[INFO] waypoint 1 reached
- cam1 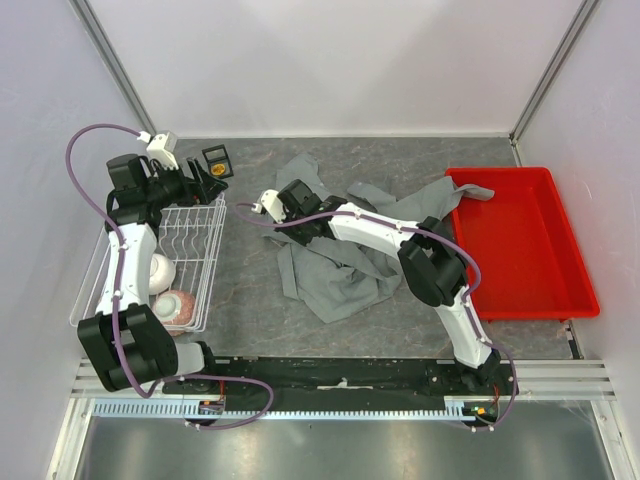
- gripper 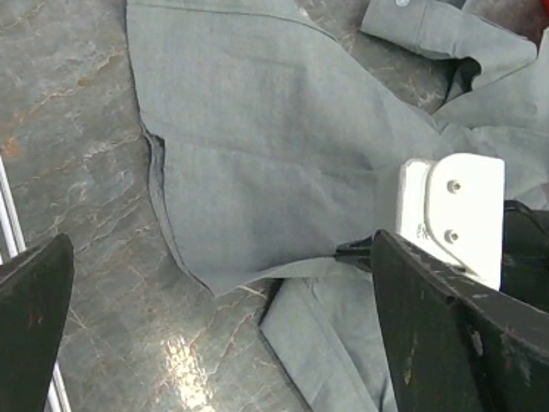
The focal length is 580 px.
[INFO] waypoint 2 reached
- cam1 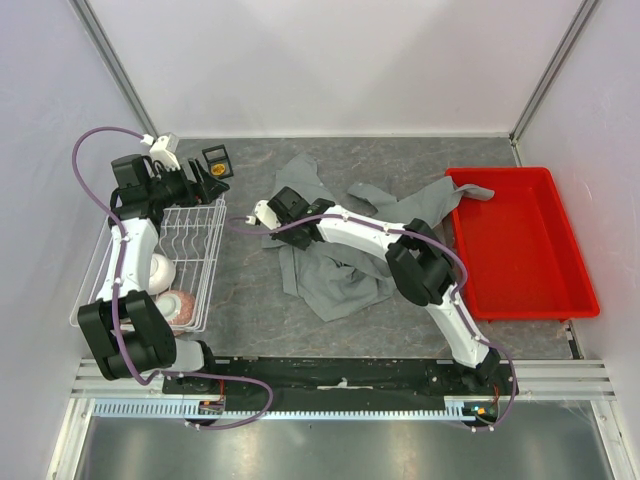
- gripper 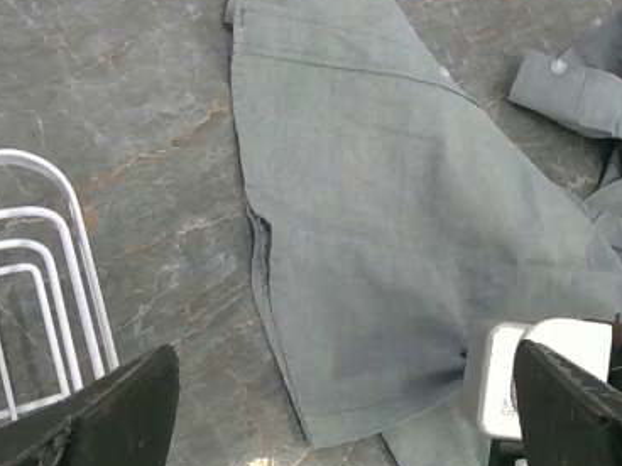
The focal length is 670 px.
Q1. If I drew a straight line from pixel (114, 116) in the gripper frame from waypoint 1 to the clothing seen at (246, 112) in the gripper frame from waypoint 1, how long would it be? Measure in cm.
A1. about 10.4 cm

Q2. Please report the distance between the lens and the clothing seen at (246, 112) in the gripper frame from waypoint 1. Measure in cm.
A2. about 44.2 cm

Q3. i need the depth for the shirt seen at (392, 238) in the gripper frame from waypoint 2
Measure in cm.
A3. about 42.3 cm

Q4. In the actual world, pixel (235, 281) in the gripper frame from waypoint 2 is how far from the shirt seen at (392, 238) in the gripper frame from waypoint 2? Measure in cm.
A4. about 11.0 cm

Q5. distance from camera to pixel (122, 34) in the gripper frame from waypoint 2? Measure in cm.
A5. about 38.4 cm

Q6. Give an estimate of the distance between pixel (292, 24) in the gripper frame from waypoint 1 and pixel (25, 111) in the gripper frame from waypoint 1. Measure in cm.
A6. about 21.4 cm

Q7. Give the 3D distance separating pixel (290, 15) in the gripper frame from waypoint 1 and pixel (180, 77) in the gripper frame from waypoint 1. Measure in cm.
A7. about 10.5 cm

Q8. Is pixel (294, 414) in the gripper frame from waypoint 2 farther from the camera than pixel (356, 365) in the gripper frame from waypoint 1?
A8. no

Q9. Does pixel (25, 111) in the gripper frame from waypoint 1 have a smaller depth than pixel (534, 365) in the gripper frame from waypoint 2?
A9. no

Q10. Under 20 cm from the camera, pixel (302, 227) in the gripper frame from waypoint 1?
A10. no

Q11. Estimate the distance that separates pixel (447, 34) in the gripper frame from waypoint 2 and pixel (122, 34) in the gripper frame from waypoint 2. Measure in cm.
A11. about 23.8 cm

